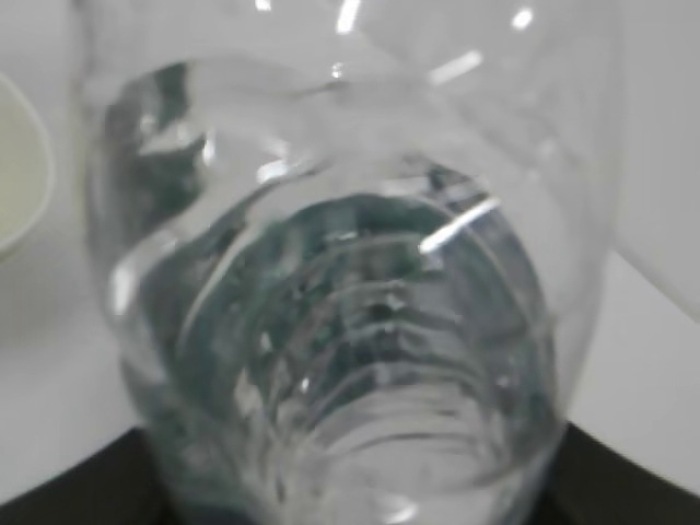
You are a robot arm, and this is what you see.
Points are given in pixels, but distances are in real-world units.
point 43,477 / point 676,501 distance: 22.0 cm
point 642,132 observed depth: 42.9 cm
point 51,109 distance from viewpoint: 30.0 cm
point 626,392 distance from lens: 40.2 cm
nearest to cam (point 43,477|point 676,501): Point 676,501
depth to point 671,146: 42.5 cm
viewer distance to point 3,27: 31.1 cm
